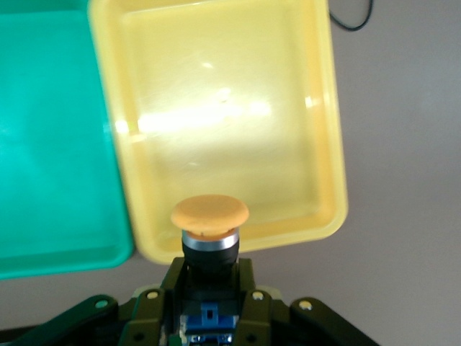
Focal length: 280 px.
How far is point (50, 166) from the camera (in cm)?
35.1
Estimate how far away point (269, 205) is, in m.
0.373
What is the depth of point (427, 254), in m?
0.395
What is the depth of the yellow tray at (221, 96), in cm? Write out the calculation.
Actual size: about 26.5 cm
Edge pixels: (114, 132), (337, 109)
Apparent size = sqrt((337 - 114)^2 + (132 - 109)^2) = 224 px
Depth = focal length * actual size / apparent size = 280 * 26.5 / 224 = 33.1 cm
